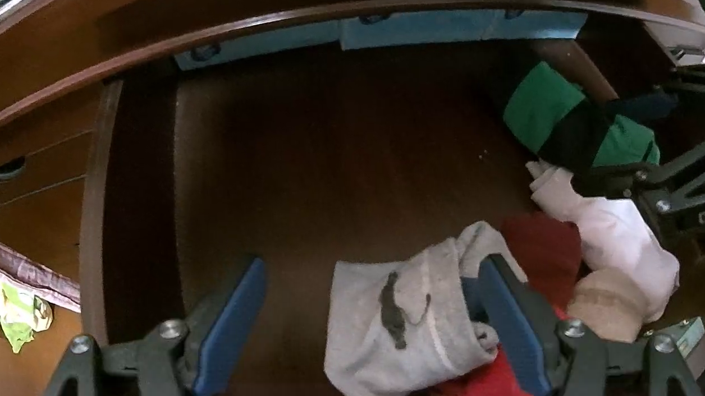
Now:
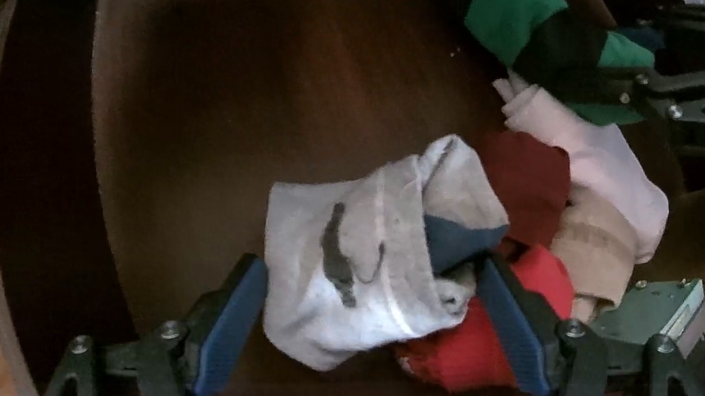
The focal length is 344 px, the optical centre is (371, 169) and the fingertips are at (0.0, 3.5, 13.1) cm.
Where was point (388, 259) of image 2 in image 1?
[433, 306]
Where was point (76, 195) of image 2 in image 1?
[160, 252]
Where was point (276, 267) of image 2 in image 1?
[338, 319]
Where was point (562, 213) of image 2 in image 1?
[576, 282]
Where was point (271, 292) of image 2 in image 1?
[334, 342]
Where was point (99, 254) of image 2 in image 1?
[175, 307]
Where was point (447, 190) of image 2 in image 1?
[475, 261]
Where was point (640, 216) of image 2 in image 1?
[647, 277]
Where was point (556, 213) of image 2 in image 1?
[570, 278]
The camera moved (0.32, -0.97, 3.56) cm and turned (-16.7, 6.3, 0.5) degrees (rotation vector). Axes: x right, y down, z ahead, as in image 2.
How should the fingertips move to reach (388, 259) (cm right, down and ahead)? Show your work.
Same point in image 1: (433, 306)
Lens distortion: too large to triangulate
Depth ≈ 9.9 cm
Right of the camera = (x − centre x) × depth / focal length = (388 − 371) × 9.9 / 344 = 0.5 cm
Down from the camera = (y − centre y) × depth / focal length = (259 − 169) × 9.9 / 344 = 2.6 cm
From the fingertips = (right, down, depth) − fingertips = (0.5, 2.6, 9.9) − (0.0, 3.5, 13.1) = (0.5, -0.9, -3.2) cm
Between the fingers? maybe
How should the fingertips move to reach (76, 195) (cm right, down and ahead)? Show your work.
Same point in image 1: (160, 252)
Lens distortion: too large to triangulate
Depth ≈ 11.1 cm
Right of the camera ≈ -13.2 cm
Down from the camera ≈ 1.2 cm
From the fingertips = (right, down, depth) − fingertips = (-13.2, 1.2, 11.1) − (0.0, 3.5, 13.1) = (-13.2, -2.3, -2.0) cm
Between the fingers? no
